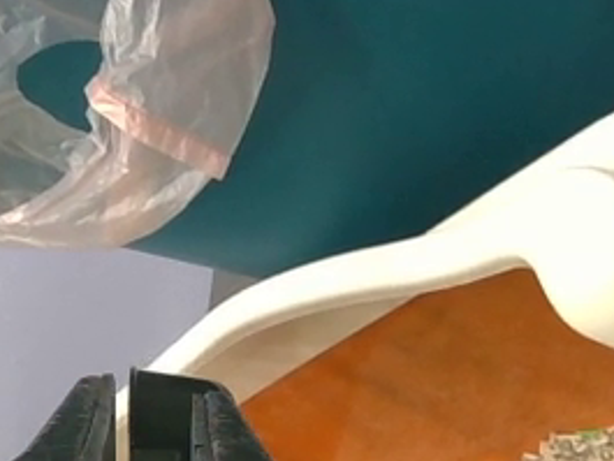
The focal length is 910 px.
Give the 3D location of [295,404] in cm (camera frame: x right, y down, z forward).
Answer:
(-0.5, 7.4, 38.4)

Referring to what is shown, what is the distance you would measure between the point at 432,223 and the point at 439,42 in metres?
0.071

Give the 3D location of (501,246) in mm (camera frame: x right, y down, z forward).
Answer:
(49, 5, 242)

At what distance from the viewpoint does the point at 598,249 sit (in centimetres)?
21.1

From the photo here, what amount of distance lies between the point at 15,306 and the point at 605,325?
71.5cm

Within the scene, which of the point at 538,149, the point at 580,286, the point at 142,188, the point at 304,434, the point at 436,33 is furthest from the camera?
the point at 304,434

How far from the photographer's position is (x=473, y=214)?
10.96 inches

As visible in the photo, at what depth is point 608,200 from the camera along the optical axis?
8.39 inches

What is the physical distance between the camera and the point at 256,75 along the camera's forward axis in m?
0.278

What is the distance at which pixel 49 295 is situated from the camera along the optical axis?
2.823 feet

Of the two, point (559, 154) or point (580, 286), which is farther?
point (559, 154)

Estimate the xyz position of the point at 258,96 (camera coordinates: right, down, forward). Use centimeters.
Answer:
(-1.7, -4.4, 30.8)

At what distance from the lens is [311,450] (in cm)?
43.7

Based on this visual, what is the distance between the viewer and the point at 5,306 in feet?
2.738

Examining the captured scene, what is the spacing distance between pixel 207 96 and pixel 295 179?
2.78 inches

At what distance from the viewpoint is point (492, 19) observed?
0.336 metres

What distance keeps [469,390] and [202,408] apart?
0.232m

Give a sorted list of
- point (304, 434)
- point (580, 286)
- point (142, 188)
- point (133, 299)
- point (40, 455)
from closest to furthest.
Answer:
1. point (40, 455)
2. point (580, 286)
3. point (142, 188)
4. point (304, 434)
5. point (133, 299)

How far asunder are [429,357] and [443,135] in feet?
0.262

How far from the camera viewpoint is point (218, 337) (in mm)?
304

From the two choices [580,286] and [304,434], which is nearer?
[580,286]

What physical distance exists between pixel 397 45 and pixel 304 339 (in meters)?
0.105

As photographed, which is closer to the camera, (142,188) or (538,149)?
(142,188)
